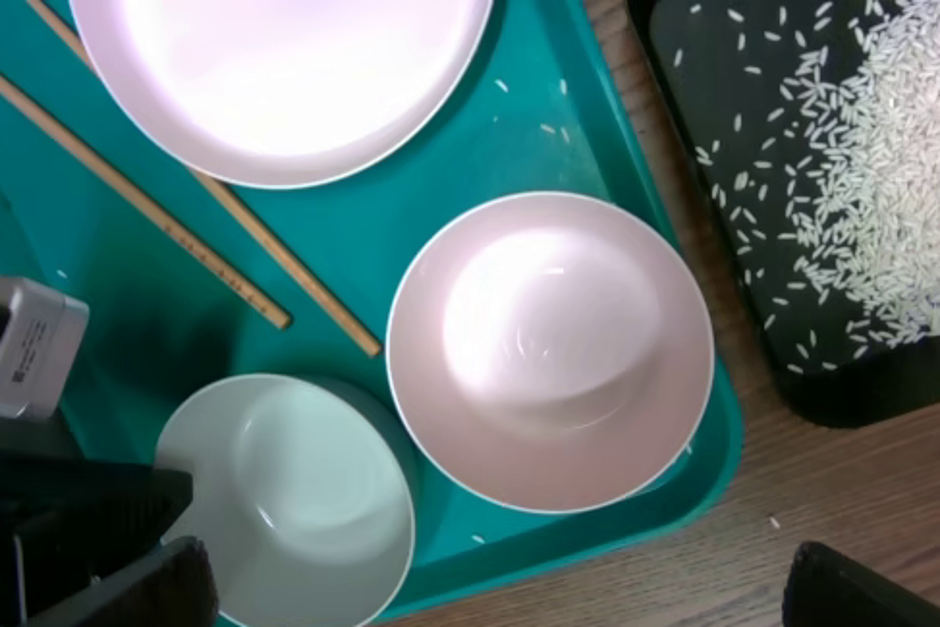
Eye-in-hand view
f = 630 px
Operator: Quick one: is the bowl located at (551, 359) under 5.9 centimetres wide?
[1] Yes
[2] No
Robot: 2
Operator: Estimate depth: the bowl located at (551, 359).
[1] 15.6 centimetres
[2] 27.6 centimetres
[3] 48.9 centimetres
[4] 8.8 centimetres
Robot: 2
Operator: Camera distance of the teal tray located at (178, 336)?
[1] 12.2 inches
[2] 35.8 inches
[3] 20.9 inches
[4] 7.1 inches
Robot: 1
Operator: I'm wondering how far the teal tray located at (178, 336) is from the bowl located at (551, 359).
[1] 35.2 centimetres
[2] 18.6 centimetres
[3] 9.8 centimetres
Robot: 2
